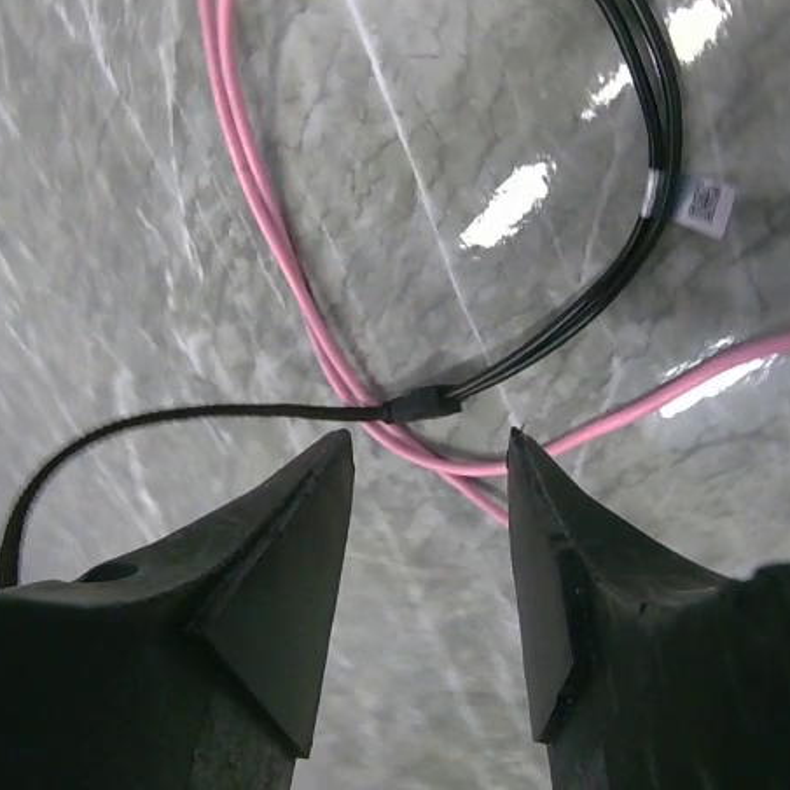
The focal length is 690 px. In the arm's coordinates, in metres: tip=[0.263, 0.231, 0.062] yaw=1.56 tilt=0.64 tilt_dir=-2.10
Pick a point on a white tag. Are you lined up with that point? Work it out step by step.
White tag: pixel (696, 205)
Going straight down, the gripper lands at: (530, 356)
Gap right in the picture ≈ 0.033 m
Gap up in the picture ≈ 0.044 m
Picture right, in the arm's axes = (cos(yaw), sin(yaw)) = (cos(1.56), sin(1.56)) = (0.011, 1.000)
Picture up, in the arm's axes = (-sin(yaw), cos(yaw)) = (-1.000, 0.011)
Move = gap right · picture right + gap up · picture up = 0.033 · (0.011, 1.000) + 0.044 · (-1.000, 0.011) = (-0.044, 0.033) m
Goal = tip + move = (0.263, 0.231) + (-0.044, 0.033) = (0.219, 0.264) m
Length of the move = √((-0.044)² + 0.033²) = 0.055 m
Lined up (within 0.02 m)? 0.055 ≥ 0.02, so no
